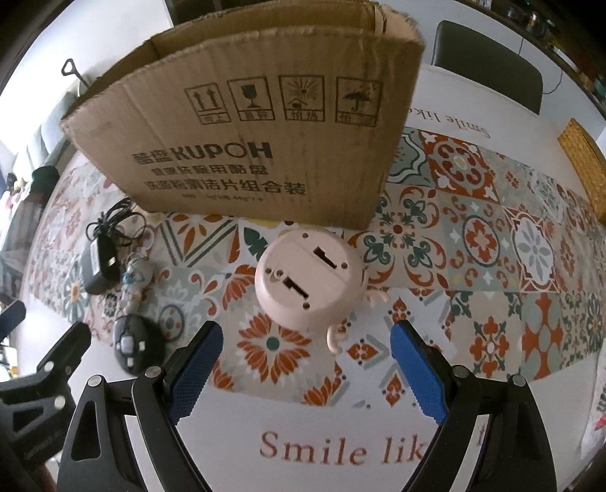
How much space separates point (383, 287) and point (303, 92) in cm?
14.3

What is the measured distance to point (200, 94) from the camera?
75 millimetres

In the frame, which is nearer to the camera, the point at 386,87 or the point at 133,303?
the point at 386,87

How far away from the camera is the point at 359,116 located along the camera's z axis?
8.1 centimetres

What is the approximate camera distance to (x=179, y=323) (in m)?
0.17

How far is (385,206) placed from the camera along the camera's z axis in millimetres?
196

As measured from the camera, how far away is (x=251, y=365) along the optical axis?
157 millimetres

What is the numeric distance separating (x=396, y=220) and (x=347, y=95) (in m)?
0.14

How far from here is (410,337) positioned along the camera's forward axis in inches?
3.60

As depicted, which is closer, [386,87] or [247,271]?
[386,87]

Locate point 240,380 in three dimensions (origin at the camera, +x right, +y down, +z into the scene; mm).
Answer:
(-49, 90, 153)

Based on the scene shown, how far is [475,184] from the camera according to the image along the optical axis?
20.2cm

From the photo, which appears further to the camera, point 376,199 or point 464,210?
point 464,210

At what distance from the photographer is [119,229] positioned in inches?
8.29

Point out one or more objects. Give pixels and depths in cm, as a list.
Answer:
- pink round gadget [306,280]: 14.0 cm

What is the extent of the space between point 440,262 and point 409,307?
0.163 ft

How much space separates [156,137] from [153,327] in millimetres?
142

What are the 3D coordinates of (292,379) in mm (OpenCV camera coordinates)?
(-10, 85, 152)
